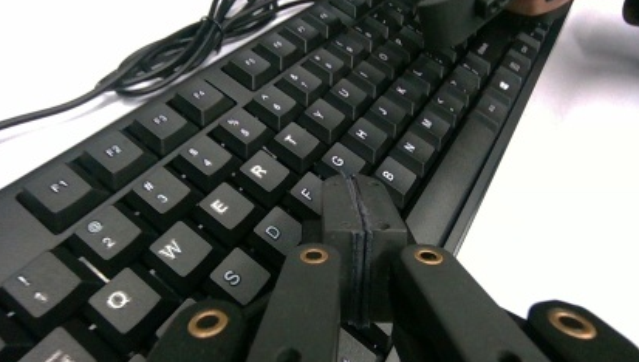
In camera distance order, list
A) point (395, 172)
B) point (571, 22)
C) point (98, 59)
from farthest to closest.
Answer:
point (571, 22) > point (98, 59) > point (395, 172)

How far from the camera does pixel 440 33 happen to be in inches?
4.96

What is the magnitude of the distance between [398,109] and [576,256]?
0.104 meters

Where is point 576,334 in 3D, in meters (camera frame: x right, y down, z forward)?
(0.040, 0.024, 0.052)

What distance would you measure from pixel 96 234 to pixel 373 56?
14.2 centimetres

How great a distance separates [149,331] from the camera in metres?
0.091

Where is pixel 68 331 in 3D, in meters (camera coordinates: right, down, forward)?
(-0.063, 0.038, 0.084)

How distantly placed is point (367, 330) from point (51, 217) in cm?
9.7

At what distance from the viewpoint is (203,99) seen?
0.131 m

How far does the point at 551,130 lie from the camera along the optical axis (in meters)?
0.195

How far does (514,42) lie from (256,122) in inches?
7.11

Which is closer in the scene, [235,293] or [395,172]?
[235,293]

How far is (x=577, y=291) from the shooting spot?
140 mm

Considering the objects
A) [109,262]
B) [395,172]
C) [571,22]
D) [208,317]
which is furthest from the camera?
[571,22]

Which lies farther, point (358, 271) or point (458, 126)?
point (458, 126)

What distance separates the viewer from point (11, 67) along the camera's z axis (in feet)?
0.491

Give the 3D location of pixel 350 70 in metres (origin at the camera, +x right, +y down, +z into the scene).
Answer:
(0.015, -0.055, 0.167)

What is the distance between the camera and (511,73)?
0.626 feet

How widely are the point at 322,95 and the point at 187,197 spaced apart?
76mm

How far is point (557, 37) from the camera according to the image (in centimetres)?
24.4

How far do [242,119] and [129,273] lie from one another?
6.6 cm

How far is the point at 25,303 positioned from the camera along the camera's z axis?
0.085 meters

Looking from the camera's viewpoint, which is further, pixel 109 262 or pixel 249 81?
pixel 249 81
